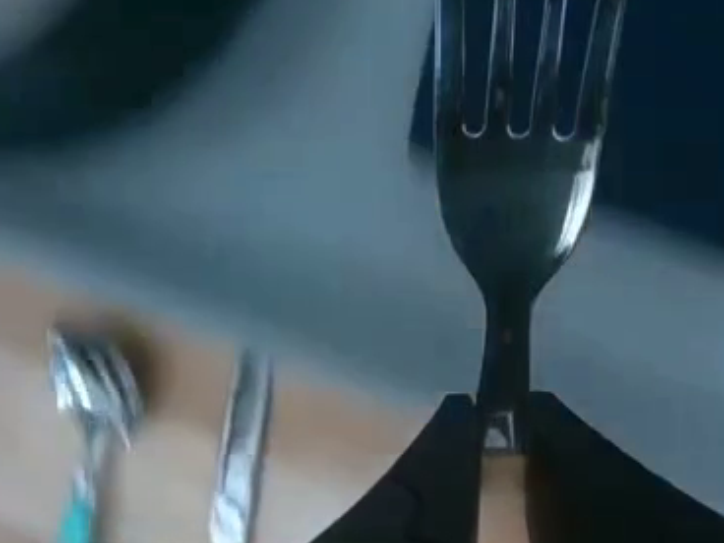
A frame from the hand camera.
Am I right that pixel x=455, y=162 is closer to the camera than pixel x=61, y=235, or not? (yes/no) Yes
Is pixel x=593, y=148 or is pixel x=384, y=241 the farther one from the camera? pixel x=384, y=241
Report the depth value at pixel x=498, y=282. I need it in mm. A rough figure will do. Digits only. 103
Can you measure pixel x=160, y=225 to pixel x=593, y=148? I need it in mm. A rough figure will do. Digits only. 156
